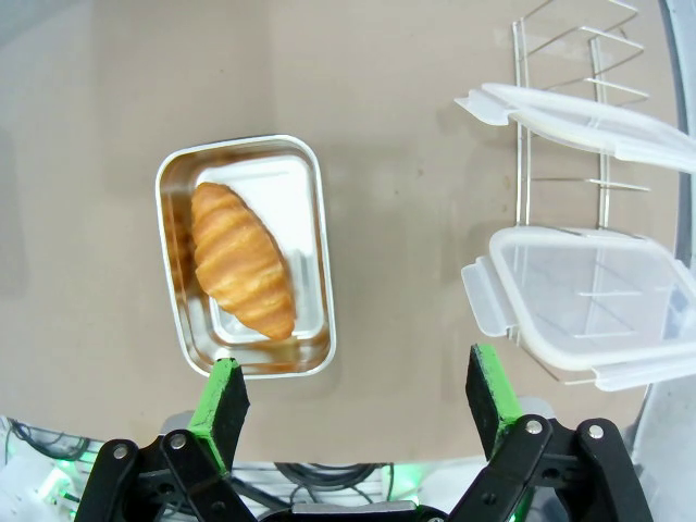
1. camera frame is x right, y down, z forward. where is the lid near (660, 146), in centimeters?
[17.0, -6.7, 16.0]
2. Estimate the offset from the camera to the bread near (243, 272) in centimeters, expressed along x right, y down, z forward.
[-8.0, 0.3, 29.5]
